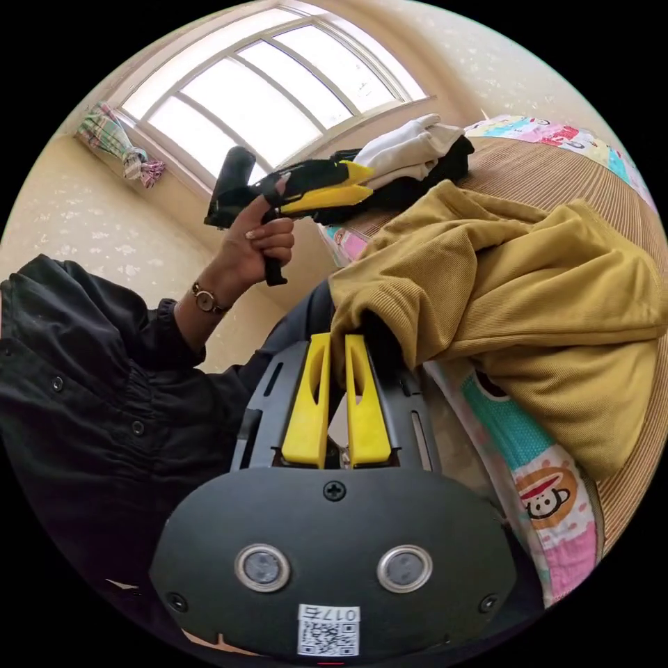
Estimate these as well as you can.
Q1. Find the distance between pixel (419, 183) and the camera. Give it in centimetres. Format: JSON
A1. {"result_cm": 39.0}

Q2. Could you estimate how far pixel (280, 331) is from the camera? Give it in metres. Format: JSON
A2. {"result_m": 0.447}

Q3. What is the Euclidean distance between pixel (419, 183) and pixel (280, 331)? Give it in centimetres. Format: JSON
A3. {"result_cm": 53.6}

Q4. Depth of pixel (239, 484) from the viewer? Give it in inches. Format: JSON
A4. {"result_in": 1.7}

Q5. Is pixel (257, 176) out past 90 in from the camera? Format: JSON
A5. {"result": false}

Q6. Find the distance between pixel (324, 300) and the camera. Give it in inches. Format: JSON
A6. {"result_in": 17.8}

